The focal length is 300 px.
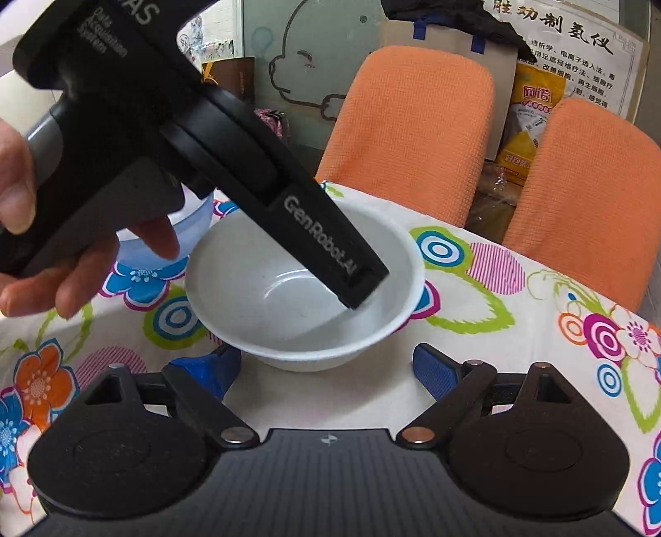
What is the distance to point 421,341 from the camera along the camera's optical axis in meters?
0.179

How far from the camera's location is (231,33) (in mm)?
1269

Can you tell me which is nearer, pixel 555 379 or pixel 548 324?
pixel 555 379

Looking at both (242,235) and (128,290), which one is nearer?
(242,235)

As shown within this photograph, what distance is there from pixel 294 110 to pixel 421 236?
55.00 inches

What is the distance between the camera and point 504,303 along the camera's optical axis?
20.1 centimetres

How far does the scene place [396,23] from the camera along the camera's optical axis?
712 mm

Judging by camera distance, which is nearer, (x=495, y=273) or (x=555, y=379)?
(x=555, y=379)

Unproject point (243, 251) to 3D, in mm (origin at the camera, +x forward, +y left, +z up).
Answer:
(176, 51, 11)

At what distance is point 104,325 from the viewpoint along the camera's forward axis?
173mm

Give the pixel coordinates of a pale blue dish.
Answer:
(196,229)

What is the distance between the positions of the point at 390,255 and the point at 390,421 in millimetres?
91

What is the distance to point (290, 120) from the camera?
143.2cm

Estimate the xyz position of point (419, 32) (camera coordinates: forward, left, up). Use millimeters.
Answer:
(692, -262, 709)

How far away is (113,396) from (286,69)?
157.7 centimetres

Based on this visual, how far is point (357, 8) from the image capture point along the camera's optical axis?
910 millimetres

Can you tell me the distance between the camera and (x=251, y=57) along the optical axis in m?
1.306

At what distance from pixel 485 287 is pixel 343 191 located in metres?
0.166
